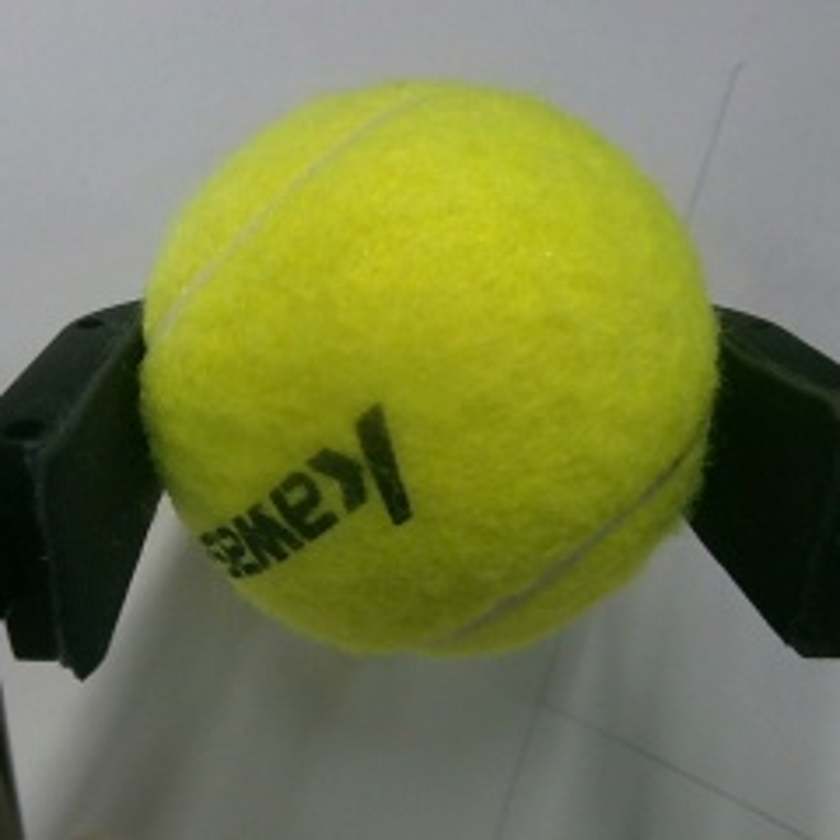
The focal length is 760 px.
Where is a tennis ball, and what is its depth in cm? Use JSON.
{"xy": [428, 316], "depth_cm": 7.3}
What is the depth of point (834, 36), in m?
0.231
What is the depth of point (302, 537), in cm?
8.4
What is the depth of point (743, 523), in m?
0.093
